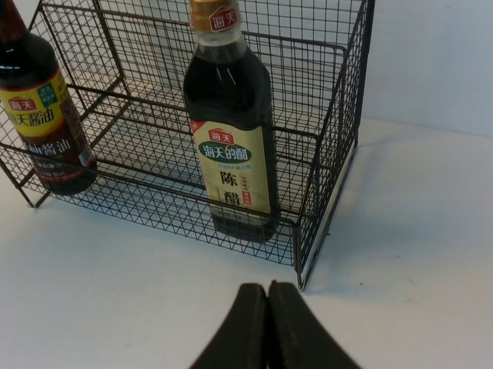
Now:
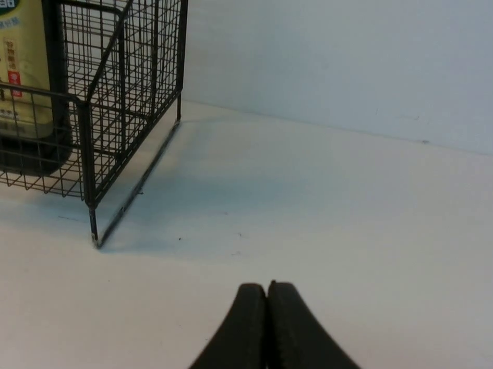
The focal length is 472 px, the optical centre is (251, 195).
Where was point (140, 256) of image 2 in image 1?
[332, 299]
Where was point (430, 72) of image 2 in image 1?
out of view
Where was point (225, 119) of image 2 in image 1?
[398, 138]
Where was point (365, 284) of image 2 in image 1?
out of view
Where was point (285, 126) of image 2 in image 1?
[458, 143]
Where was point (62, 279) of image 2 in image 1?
hidden
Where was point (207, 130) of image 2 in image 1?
[382, 155]
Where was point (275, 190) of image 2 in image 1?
[443, 229]
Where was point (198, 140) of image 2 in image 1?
[374, 168]
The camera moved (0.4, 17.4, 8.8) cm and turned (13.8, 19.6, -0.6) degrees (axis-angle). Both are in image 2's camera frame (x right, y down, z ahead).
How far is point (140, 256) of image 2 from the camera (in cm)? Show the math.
In image 1: (332, 299)
Lens distortion: small
With the camera's turn undone = (332, 299) rotated by (-13.8, -19.6, 0.6) degrees = (166, 429)
Shift in y = 429 - 256 = 173 px
Pixels from centre = 429 - 195 = 234 px
Depth = (focal length * move down - pixels from centre * move ahead) / shift = (472 * 17.4 - 234 * 8.8) / 173 = (8212.8 - 2059.2) / 173 = 6153.6 / 173 = 35.6 cm
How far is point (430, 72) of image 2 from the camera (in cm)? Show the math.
In image 1: out of view, so can't triangulate
Depth by eye ≈ 53.7 cm
